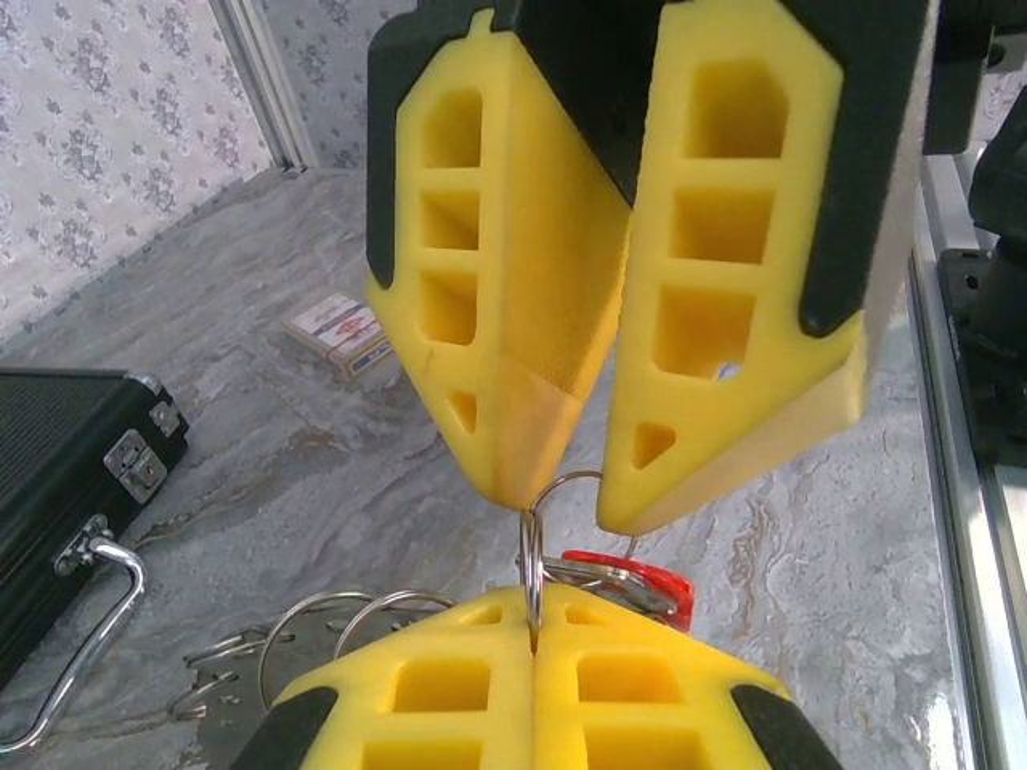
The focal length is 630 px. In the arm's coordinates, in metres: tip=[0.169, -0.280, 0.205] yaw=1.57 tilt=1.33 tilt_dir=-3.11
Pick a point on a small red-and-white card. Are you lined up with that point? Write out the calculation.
Small red-and-white card: pixel (342, 334)
Spot straight below the gripper: below the image
Error right in the image: about -0.159 m
Error up in the image: about 0.327 m
Image right, in the arm's axes = (cos(yaw), sin(yaw)) = (cos(1.57), sin(1.57)) = (0.001, 1.000)
Image up, in the arm's axes = (-sin(yaw), cos(yaw)) = (-1.000, 0.001)
Move = error right * image right + error up * image up = -0.159 * (0.001, 1.000) + 0.327 * (-1.000, 0.001) = (-0.327, -0.159) m
Goal = tip + move = (0.169, -0.280) + (-0.327, -0.159) = (-0.158, -0.439) m
Distance to move = sqrt((-0.327)^2 + (-0.159)^2) = 0.364 m
Lined up (within 0.02 m)? 0.364 >= 0.02, so no
